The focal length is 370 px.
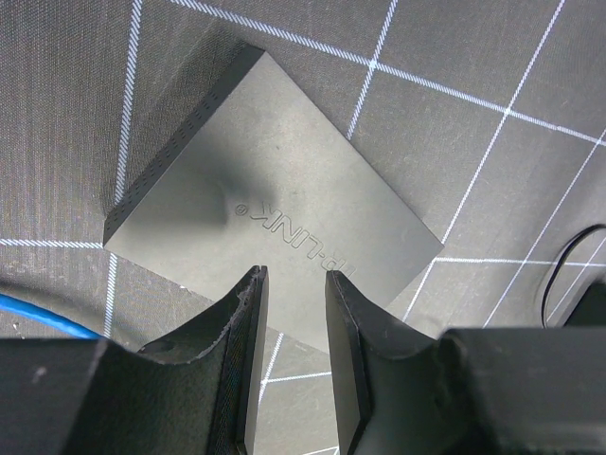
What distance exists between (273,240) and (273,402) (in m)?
0.164

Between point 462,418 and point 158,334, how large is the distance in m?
0.203

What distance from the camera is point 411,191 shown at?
9.01 inches

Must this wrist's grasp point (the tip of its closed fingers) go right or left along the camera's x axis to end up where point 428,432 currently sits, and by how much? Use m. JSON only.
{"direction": "right", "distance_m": 0.018}

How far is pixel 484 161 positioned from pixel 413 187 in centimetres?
5.5

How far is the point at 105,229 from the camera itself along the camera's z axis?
0.514 ft

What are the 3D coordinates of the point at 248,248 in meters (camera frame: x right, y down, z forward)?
(-0.026, 0.009, 0.173)

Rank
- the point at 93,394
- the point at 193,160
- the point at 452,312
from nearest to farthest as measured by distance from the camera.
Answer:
the point at 93,394
the point at 193,160
the point at 452,312

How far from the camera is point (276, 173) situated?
0.160 m

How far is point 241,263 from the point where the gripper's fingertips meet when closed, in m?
0.037

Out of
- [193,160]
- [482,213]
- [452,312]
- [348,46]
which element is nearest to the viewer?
[193,160]

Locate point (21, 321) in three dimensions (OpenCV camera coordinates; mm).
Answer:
(-134, 44, 174)

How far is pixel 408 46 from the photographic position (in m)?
0.181

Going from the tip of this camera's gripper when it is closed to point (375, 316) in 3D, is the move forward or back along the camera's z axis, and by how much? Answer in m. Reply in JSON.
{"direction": "back", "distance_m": 0.056}

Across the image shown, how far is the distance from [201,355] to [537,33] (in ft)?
0.803

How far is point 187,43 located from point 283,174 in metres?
0.064

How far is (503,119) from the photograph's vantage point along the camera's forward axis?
0.751ft

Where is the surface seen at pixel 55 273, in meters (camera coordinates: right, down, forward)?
(-0.114, 0.020, 0.169)

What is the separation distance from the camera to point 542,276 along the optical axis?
0.344m

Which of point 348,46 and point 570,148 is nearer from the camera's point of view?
point 348,46

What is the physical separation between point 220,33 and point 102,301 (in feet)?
0.454

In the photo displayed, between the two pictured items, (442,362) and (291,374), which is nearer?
(442,362)

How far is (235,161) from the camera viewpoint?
151 millimetres

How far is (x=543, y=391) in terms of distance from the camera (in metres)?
0.031

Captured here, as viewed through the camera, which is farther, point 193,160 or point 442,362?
point 193,160

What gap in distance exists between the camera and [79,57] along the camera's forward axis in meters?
0.134

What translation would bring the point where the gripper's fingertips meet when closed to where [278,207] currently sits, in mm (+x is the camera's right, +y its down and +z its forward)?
(-8, -28, 20)
